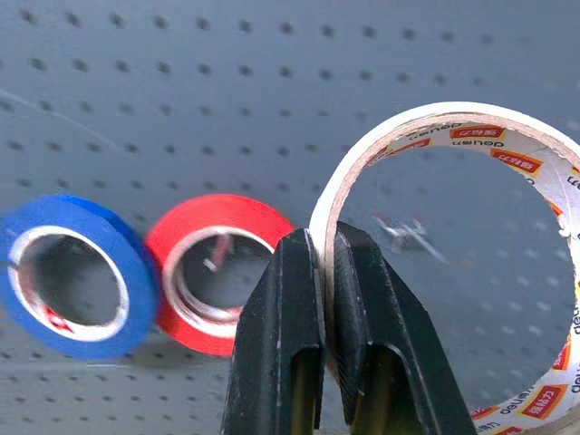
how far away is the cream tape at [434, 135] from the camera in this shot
~95mm.
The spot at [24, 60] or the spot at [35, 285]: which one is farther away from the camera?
The spot at [35, 285].
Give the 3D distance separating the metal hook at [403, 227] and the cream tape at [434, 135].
~147mm.
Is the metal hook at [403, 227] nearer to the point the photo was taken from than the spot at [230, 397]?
No.
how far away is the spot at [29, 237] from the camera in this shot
~201mm.
